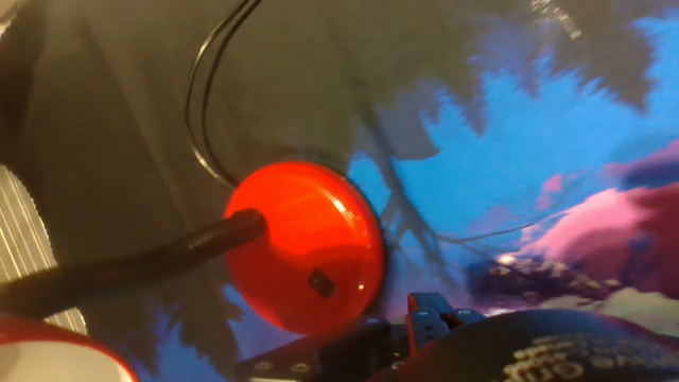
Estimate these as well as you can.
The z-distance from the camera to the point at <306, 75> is 0.36 m.
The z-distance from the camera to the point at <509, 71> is 0.30 m.
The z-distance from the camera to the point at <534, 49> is 0.29 m.
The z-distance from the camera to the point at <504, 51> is 0.30 m.
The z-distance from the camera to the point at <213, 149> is 0.42 m.
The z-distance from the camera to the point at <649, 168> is 0.27 m.
